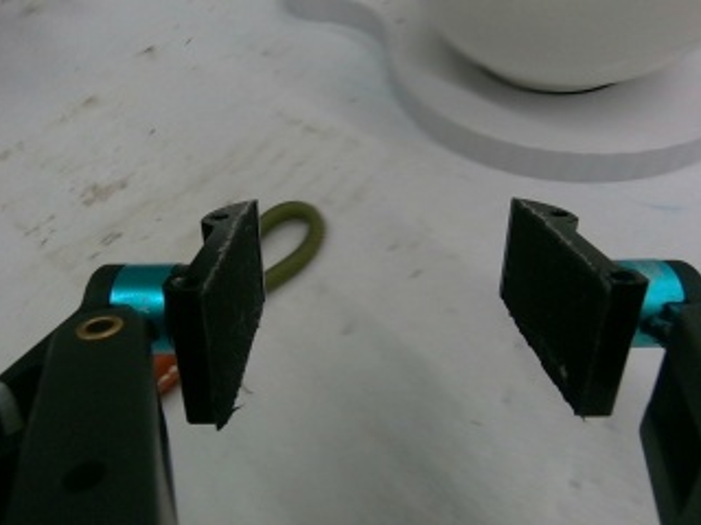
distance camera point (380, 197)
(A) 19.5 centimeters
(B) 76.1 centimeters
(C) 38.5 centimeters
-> A
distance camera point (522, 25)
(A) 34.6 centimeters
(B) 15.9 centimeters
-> B
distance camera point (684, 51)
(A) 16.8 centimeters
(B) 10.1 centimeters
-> A
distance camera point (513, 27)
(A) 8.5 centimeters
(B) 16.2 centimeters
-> B
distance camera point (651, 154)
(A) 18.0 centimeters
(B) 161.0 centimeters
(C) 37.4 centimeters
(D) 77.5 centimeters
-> A
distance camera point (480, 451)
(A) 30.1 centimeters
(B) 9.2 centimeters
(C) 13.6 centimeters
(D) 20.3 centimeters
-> C
